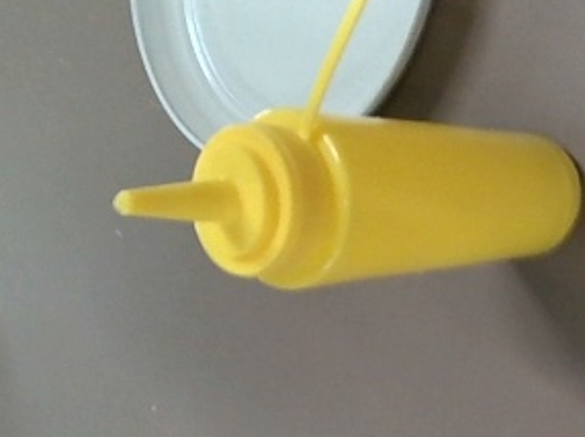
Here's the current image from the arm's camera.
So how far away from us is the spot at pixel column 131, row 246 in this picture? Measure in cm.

~50.6 cm

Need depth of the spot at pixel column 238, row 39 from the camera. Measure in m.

~0.421 m

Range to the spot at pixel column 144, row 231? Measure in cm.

~49.7 cm

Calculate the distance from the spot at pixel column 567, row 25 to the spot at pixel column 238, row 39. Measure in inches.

~7.2 in

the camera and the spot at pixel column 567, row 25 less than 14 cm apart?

no

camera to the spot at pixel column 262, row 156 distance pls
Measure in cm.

~20.1 cm

